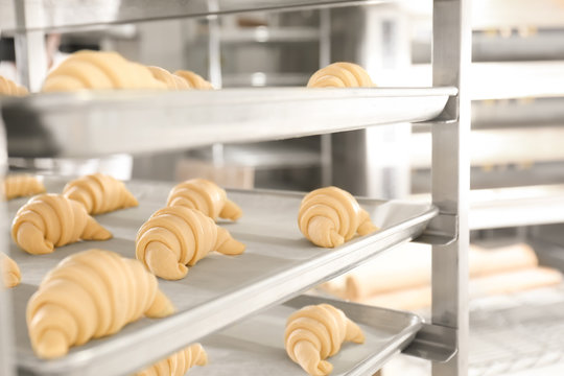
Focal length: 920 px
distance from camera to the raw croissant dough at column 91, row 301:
701 mm.
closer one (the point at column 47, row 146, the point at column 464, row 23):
The point at column 47, row 146.
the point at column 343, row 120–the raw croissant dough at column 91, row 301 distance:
253 mm.
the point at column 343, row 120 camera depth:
771 mm.
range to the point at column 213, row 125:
672 mm.
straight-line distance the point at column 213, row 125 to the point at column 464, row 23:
380 mm.
